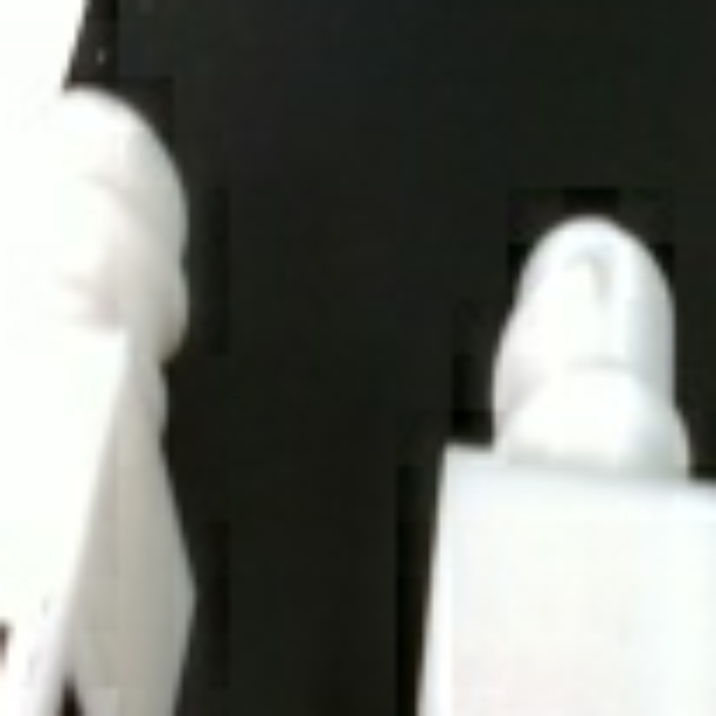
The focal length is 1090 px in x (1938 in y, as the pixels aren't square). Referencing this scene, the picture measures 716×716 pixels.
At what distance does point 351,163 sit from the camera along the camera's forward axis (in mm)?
175

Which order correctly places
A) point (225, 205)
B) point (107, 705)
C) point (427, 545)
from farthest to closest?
point (225, 205)
point (427, 545)
point (107, 705)

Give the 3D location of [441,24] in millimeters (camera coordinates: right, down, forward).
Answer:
(14, -31, 186)

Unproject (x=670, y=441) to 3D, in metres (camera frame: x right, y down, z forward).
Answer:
(0.035, 0.005, 0.119)

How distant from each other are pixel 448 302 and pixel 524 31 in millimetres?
36

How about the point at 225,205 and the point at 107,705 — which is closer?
the point at 107,705

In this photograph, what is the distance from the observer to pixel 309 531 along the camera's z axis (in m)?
0.149

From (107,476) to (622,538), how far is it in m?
0.054

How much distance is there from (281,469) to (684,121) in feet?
0.234

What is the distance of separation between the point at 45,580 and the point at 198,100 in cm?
7.8

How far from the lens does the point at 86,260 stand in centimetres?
14.0

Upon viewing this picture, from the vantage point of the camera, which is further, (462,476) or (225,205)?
(225,205)

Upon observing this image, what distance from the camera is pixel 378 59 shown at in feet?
0.602

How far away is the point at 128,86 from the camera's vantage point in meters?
0.186

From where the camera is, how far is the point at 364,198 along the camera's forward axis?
0.172 m

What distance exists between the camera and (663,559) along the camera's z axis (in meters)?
0.105

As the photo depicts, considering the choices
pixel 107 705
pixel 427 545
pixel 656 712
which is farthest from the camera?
pixel 427 545

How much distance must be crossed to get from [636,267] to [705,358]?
1.14 inches

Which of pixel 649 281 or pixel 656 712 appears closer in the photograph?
pixel 656 712

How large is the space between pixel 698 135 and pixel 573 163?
0.020 m

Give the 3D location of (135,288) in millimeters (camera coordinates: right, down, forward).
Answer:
(-27, -5, 142)

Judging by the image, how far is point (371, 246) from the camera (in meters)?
0.168

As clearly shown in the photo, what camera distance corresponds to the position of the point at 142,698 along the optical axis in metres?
0.131
